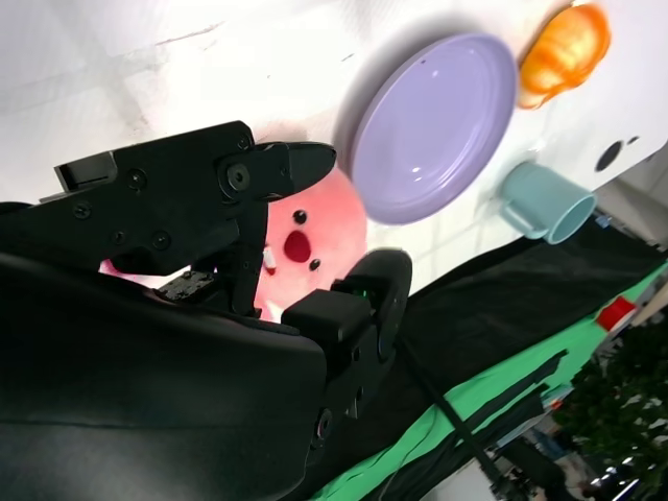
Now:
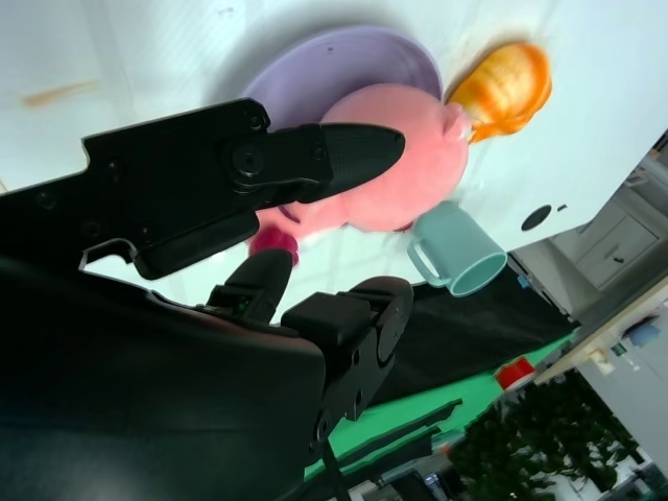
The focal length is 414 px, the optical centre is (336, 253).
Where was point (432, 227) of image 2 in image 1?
[518, 187]
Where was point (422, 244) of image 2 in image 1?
[511, 205]
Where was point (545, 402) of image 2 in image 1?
[646, 345]
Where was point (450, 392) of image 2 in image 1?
[555, 344]
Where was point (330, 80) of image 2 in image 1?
[425, 85]
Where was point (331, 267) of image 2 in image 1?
[433, 244]
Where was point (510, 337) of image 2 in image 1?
[604, 278]
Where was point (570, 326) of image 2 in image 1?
[662, 256]
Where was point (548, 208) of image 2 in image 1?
[618, 144]
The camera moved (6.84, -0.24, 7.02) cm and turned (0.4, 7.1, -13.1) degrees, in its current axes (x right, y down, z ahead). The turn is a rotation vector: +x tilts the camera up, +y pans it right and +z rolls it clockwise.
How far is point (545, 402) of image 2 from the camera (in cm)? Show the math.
Same point in image 1: (646, 345)
Lens distortion: small
With the camera's turn undone = (646, 345) rotated by (-0.4, -7.1, 13.1) degrees = (547, 398)
Disparity in y = 398 − 402 = -4 px, too small to triangulate
Estimated depth ≈ 345.5 cm
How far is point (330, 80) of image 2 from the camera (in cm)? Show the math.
Same point in image 1: (425, 85)
Lens distortion: small
With the camera's turn undone = (425, 85) rotated by (-0.4, -7.1, 13.1) degrees = (407, 110)
Disparity in x = 407 − 330 = 77 px
Pixels from centre = 407 − 336 = 71 px
Depth = (focal length × move right − pixels from centre × move ahead) / disparity = (414 × 6.84 − 71 × 7.02) / 77 = (2831.76 − 498.42) / 77 = 2333.34 / 77 = 30.3 cm
